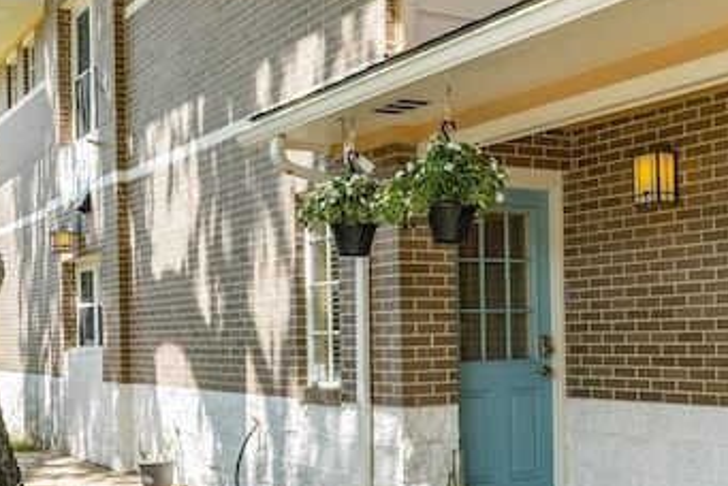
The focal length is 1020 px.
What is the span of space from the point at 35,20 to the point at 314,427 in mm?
9678

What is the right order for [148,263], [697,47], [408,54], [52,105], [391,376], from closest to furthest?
[697,47], [408,54], [391,376], [148,263], [52,105]

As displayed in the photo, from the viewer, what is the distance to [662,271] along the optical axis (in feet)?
20.7

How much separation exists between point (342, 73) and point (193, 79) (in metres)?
3.05

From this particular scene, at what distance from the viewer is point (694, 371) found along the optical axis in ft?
19.8

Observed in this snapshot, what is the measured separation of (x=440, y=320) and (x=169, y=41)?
16.8 ft

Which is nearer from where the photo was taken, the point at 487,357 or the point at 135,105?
the point at 487,357

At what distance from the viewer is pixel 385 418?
21.0 ft

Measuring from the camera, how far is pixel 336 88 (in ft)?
18.6

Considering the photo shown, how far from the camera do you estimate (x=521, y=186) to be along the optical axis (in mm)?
6942

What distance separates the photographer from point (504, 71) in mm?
4901

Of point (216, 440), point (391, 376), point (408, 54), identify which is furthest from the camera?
point (216, 440)

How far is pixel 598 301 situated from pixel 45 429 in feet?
32.2

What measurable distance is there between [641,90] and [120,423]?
808 cm

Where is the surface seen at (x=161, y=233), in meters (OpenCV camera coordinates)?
(-2.04, -0.09, 10.50)

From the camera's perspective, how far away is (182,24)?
9954 millimetres

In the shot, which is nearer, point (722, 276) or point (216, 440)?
point (722, 276)

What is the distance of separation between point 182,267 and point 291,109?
4.20 m

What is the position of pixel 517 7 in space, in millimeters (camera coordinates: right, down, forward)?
(656, -998, 4402)

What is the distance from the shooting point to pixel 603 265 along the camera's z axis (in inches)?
264

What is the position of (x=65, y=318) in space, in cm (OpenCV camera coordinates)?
(-391, 101, 1364)

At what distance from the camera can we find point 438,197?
16.9 feet

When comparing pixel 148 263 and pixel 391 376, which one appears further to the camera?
pixel 148 263
